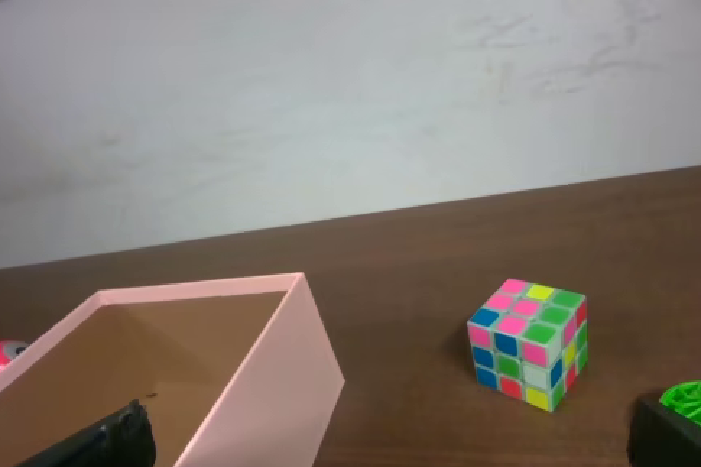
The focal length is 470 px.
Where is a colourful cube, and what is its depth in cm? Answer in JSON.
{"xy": [529, 324], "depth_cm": 28.8}
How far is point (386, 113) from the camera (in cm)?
59.5
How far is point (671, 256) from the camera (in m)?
0.403
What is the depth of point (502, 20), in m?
0.517
